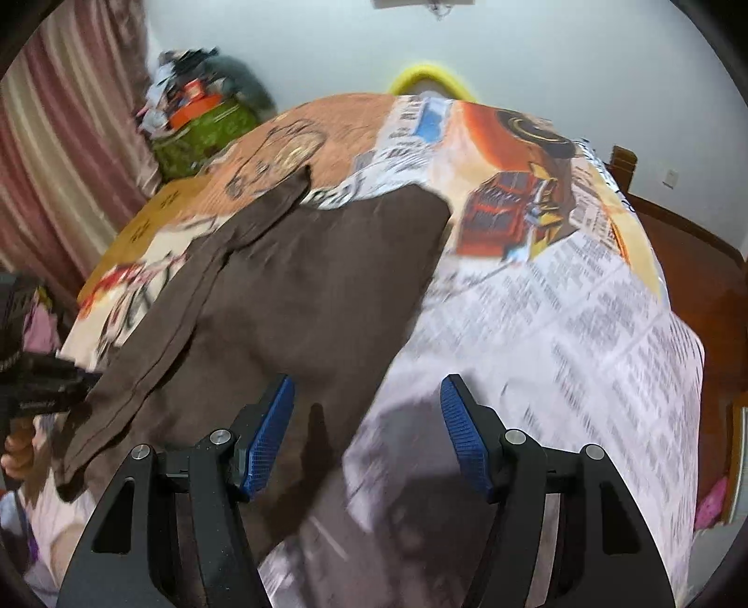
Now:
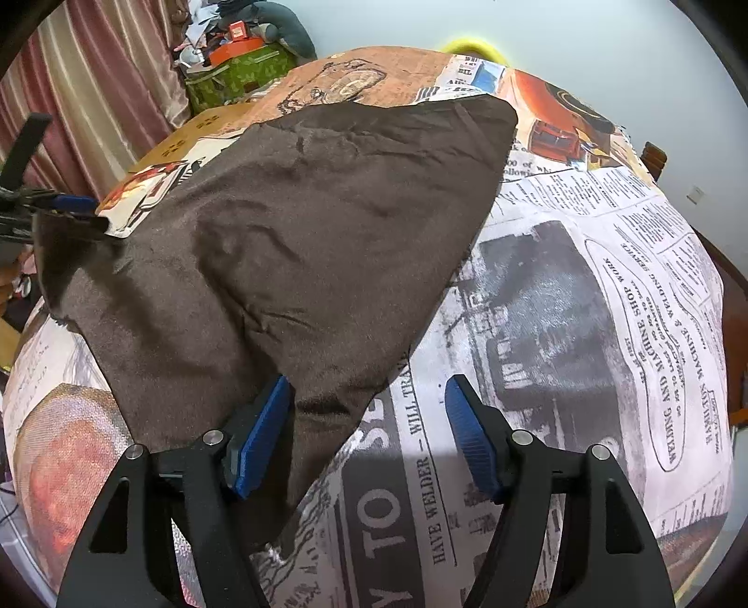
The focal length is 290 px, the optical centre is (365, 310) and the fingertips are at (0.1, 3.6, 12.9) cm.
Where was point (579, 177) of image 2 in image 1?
[516, 276]
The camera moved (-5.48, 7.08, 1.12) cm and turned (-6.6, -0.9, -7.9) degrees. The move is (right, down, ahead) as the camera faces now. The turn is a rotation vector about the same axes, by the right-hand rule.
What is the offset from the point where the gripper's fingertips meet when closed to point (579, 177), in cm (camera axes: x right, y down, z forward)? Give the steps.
Match in image 1: (516, 276)
Lens distortion: too large to triangulate
Estimated depth ≈ 15.5 cm
Right of the camera ≈ 16.0 cm
Down from the camera ≈ -9.9 cm
From the fingertips = (right, down, depth) - fingertips = (16.0, -9.9, 15.5) - (0.1, 3.6, 12.9) = (15.9, -13.5, 2.6) cm
Would the fingertips close on that exact spot? no
